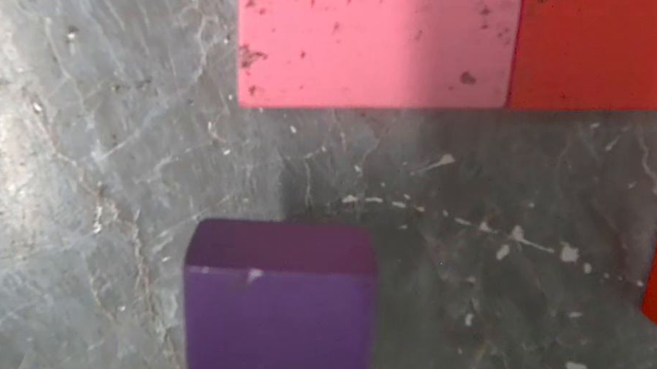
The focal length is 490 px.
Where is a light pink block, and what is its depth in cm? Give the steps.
Location: (350, 33)
Opposite edges: (239, 32), (516, 35)
Size in pixels = sqrt((516 - 239)**2 + (35 - 32)**2) = 277 px
True size ~ 6.0 cm
Distance = focal length * true size / size in pixels = 490 * 6.0 / 277 = 10.6 cm
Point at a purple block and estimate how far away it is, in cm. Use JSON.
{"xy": [278, 281], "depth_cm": 7.4}
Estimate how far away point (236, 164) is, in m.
0.121
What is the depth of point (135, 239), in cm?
12.3
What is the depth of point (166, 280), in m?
0.127
